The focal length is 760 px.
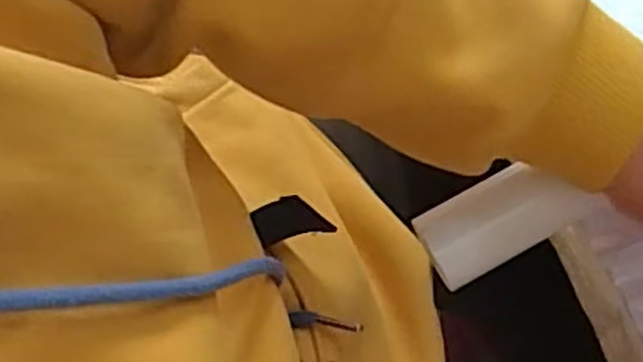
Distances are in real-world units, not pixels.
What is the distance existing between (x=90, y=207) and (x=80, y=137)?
1.9 centimetres

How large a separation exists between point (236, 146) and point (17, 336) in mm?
212

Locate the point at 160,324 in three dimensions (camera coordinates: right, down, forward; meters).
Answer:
(-0.046, 0.043, 0.238)

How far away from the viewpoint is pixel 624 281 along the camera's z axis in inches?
13.83

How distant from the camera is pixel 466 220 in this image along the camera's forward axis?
1.132 feet

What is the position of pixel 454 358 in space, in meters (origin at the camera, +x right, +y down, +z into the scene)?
(0.105, 0.141, 0.589)

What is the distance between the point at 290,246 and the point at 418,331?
0.095 meters

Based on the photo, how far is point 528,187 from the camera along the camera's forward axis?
34.2 centimetres

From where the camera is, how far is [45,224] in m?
0.211

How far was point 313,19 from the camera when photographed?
27.3 cm

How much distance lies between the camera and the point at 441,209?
1.157ft

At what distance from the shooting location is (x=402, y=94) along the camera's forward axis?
0.919 ft

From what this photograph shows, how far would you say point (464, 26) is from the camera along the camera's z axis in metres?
0.263

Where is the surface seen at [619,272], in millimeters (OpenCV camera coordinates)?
(146, 44, 353)

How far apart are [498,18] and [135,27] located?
0.414 feet

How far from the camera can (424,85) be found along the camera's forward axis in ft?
0.897
